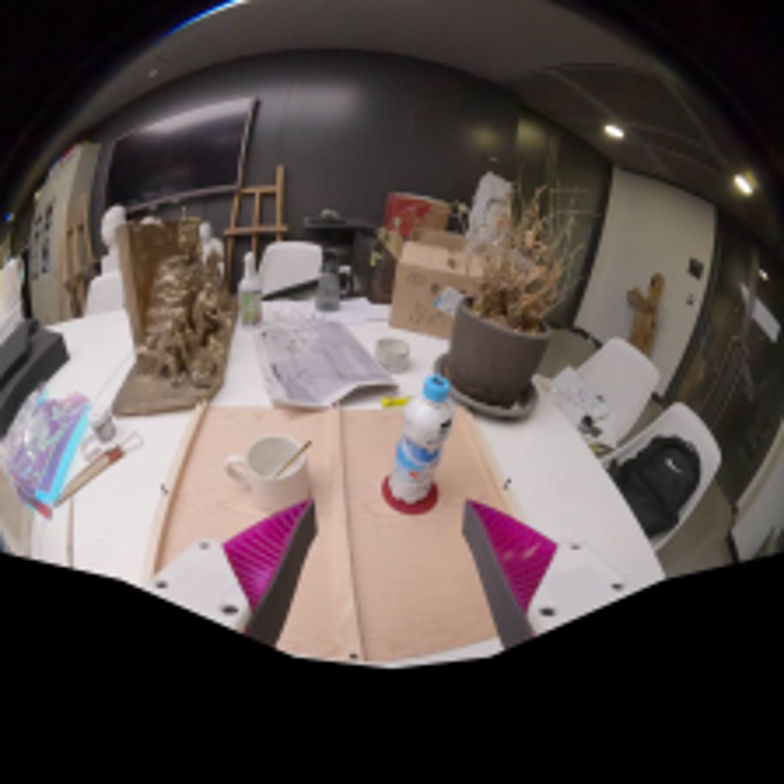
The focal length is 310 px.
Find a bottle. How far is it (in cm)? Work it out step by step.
Location: (428, 418)
Endpoints: (403, 435), (444, 444)
Span in pixels = √((444 − 403)² + (444 − 435)²) = 42 px
Actual span ≈ 5.3 cm
Depth = focal length × actual span ÷ span in pixels = 310 × 5.3 ÷ 42 = 39.1 cm
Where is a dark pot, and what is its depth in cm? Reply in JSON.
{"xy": [491, 362], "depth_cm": 60.4}
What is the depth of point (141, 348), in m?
0.511
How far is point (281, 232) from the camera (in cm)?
205.9
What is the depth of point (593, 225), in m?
2.764
